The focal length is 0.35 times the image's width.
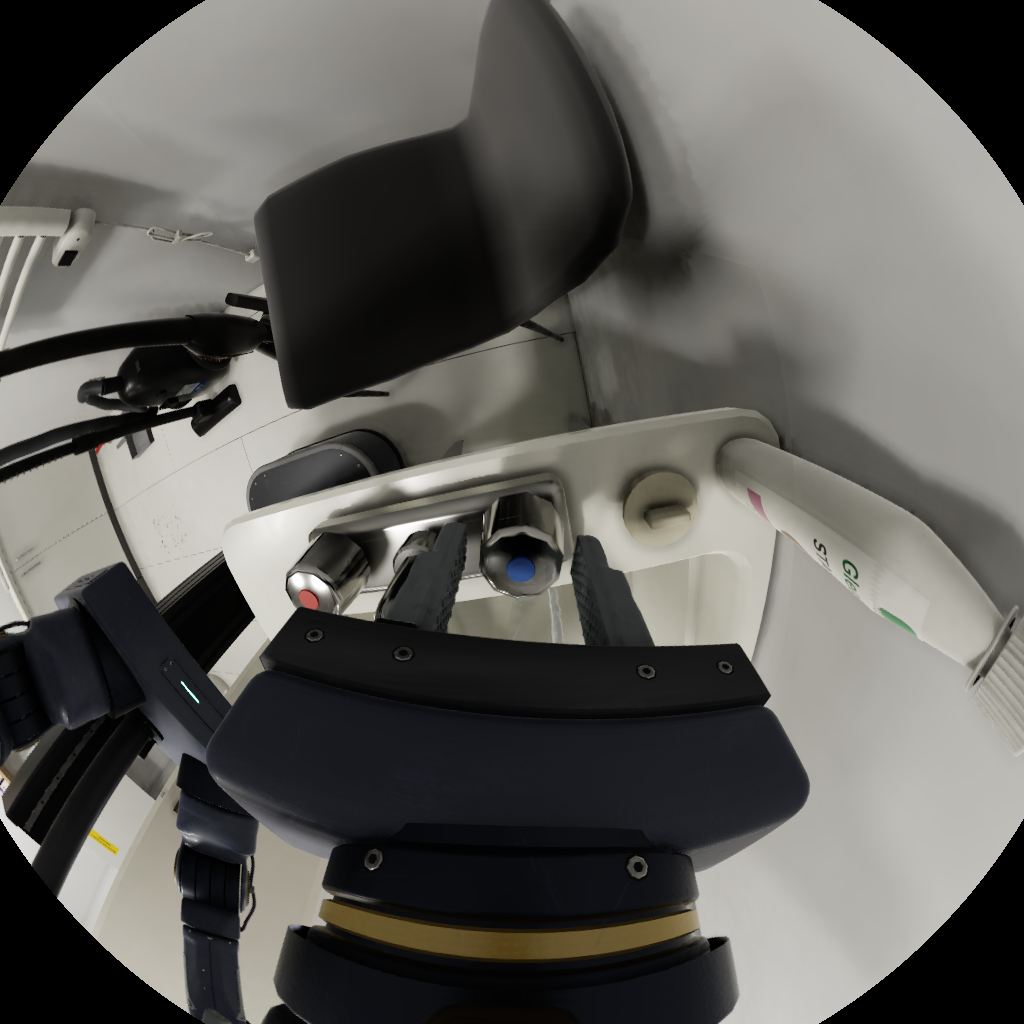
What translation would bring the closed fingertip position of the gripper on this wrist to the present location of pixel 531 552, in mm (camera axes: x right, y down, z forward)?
(4, 0, -20)

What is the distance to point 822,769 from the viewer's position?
14.1 centimetres

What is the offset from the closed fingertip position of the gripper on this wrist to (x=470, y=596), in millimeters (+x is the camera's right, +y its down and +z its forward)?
(-32, 40, 74)

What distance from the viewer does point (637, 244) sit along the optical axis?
0.33m

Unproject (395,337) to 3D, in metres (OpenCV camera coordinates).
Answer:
(-0.185, -0.278, 0.506)

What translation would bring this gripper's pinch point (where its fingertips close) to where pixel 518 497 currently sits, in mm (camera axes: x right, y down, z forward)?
(-1, -23, 4)

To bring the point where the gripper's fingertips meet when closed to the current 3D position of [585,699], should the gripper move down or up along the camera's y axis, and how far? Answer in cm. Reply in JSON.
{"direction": "down", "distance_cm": 1.8}

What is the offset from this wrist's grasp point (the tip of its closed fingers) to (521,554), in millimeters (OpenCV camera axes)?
(0, 0, -19)

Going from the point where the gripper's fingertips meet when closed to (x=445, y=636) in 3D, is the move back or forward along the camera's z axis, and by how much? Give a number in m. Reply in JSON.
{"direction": "back", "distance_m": 0.090}

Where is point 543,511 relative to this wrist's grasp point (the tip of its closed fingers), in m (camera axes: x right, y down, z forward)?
(0.010, -0.017, -0.003)

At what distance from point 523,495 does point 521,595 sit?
0.05m

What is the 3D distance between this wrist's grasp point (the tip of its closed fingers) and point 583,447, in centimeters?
7.2

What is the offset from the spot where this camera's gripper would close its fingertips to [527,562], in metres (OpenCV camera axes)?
(0.002, 0.004, -0.020)

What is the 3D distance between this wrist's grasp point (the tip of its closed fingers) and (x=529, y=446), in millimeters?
65

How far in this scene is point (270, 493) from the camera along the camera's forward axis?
0.85 metres

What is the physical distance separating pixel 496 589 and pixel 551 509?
0.147 feet

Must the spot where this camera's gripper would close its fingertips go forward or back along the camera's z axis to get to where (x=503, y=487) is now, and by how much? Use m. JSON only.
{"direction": "forward", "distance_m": 0.025}

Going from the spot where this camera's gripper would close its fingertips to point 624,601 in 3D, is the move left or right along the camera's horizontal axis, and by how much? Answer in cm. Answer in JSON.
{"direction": "right", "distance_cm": 3.3}

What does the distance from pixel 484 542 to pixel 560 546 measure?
0.03m

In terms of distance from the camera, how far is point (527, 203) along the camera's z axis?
290 millimetres
